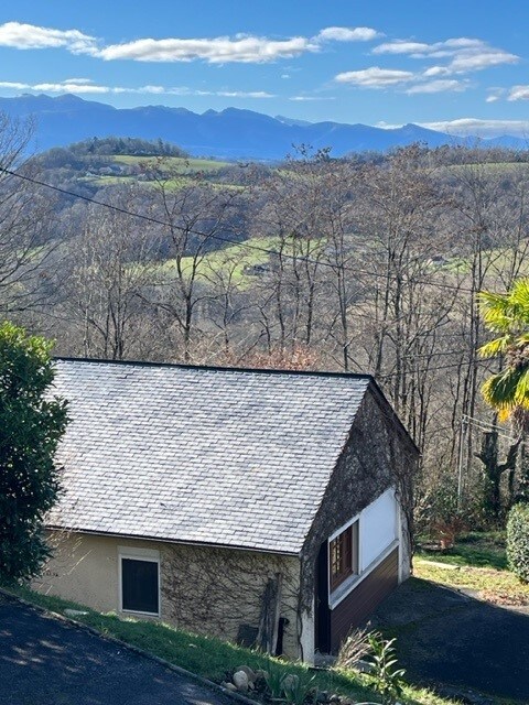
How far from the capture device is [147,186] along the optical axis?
130 feet

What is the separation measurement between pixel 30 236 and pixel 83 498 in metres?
17.0

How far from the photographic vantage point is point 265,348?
35812 millimetres

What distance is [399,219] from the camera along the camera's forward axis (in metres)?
32.8

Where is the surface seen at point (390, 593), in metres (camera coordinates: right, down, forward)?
(2.88, 5.50, 19.50)

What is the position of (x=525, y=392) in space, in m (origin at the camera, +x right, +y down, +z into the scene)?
(5.51, 0.85, 18.03)

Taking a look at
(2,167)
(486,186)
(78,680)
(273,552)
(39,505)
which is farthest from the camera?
(486,186)

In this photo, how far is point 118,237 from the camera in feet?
117

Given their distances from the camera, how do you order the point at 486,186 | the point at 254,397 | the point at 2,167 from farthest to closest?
the point at 486,186, the point at 2,167, the point at 254,397

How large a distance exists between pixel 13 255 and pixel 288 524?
20058 millimetres

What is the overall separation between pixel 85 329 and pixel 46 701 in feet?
88.7

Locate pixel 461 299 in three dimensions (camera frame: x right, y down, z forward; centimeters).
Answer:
(796, -216, 3453)

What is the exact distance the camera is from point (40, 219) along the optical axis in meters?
30.5

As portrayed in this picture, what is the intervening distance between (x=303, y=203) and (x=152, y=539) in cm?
2306

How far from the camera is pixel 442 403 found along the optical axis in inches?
1527

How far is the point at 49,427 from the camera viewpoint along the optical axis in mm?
11641

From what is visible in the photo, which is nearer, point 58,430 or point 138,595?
point 58,430

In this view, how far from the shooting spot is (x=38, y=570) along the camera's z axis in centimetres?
1214

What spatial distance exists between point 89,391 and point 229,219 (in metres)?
19.9

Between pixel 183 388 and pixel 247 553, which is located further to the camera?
pixel 183 388

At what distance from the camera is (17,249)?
3039 cm

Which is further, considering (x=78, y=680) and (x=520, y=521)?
(x=520, y=521)

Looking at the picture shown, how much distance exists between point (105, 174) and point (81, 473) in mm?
44152
